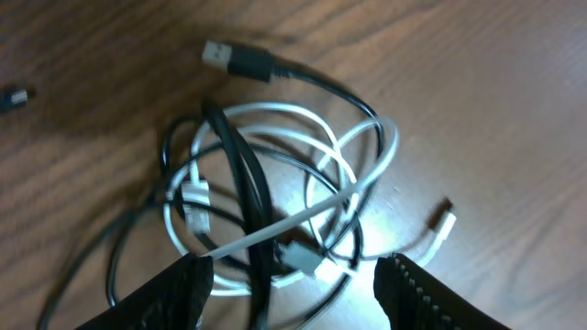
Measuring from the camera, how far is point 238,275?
178 millimetres

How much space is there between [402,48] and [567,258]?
0.742ft

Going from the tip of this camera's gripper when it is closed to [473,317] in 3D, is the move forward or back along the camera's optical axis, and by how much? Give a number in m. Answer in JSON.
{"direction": "back", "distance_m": 0.038}

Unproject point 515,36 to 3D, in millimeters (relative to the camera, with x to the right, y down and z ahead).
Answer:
(136, -80, 183)

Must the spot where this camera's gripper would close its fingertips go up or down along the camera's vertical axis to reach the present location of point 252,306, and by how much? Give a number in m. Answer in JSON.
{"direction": "down", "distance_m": 0.054}

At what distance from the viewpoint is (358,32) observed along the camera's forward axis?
0.528 ft

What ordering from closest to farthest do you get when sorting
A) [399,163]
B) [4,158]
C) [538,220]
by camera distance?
1. [4,158]
2. [399,163]
3. [538,220]

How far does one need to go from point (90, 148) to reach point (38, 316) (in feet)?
0.32

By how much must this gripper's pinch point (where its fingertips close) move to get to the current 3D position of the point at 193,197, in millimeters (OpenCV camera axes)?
(-54, -17, 63)

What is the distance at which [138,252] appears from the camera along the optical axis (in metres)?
0.16

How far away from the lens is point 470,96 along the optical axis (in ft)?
0.61

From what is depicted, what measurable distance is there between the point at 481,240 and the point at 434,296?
0.18 meters

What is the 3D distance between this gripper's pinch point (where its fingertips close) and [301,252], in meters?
0.07

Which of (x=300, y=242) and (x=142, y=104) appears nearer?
(x=142, y=104)

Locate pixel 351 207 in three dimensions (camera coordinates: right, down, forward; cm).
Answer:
(3.5, 2.6, 18.4)

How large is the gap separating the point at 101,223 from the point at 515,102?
0.26 meters

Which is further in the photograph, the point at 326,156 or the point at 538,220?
the point at 538,220

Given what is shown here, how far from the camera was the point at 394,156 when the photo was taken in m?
0.18

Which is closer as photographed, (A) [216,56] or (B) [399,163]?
(A) [216,56]

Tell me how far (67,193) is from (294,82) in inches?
5.05

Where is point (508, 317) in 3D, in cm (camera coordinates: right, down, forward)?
(17.4, 12.4, 24.1)

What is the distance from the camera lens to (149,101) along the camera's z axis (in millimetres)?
146

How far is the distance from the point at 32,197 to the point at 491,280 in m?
0.30

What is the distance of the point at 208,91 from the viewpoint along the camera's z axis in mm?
151

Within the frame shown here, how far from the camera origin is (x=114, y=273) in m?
0.16

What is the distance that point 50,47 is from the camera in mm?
132

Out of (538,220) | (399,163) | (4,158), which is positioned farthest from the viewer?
(538,220)
